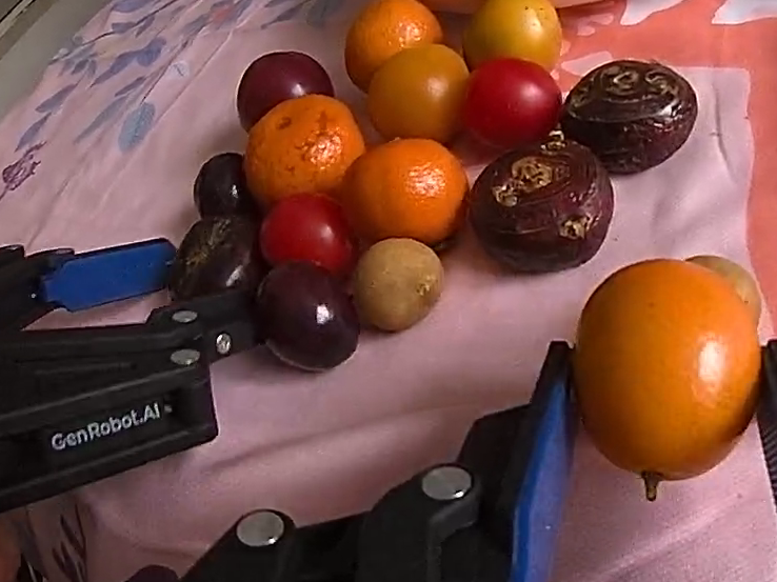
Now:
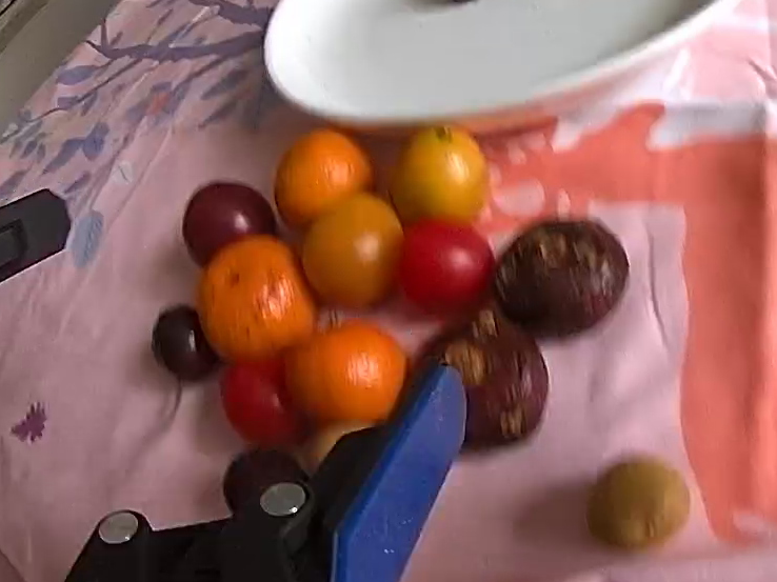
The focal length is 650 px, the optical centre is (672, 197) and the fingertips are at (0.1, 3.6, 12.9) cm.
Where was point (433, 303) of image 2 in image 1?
[500, 134]
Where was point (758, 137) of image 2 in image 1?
out of view
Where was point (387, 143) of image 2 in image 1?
[457, 17]
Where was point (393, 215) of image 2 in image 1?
[462, 63]
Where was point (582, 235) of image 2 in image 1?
[653, 70]
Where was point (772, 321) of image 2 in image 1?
out of view
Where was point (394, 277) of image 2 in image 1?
[461, 114]
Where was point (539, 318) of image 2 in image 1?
[609, 140]
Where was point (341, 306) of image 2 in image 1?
[405, 137]
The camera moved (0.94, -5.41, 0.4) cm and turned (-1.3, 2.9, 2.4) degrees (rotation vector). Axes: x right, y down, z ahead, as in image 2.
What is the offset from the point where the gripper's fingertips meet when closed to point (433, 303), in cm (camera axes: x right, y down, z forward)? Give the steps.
Same point in image 1: (500, 134)
Lens distortion: small
With the camera's turn undone = (500, 134) rotated by (1.3, -2.9, -2.4) degrees = (461, 126)
Parallax in y = 126 - 303 = -177 px
Pixels from centre = 126 - 197 = -71 px
Depth = (focal length * move down - pixels from centre * move ahead) / parallax = (650 * (-5.41) - (-71) * 0.4) / (-177) = (-3516.5 - (-28.4)) / (-177) = -3488.1 / (-177) = 19.7 cm
Right of the camera ~ -7.7 cm
Down from the camera ~ 3.4 cm
From the fingertips = (right, down, depth) - fingertips = (-7.7, 3.4, 19.7) - (0.1, 3.6, 12.9) = (-7.8, -0.2, 6.8) cm
Between the fingers? no
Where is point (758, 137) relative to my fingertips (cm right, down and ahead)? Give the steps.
Same point in image 1: out of view, so can't triangulate
Depth by eye ~ 22.8 cm
Right of the camera = (x - centre x) * depth / focal length = (758 - 672) * 22.8 / 650 = 3.0 cm
Down from the camera = (y - centre y) * depth / focal length = (137 - 197) * 22.8 / 650 = -2.1 cm
From the fingertips = (right, down, depth) - fingertips = (3.0, -2.1, 22.8) - (0.1, 3.6, 12.9) = (2.9, -5.7, 9.9) cm
Between the fingers? no
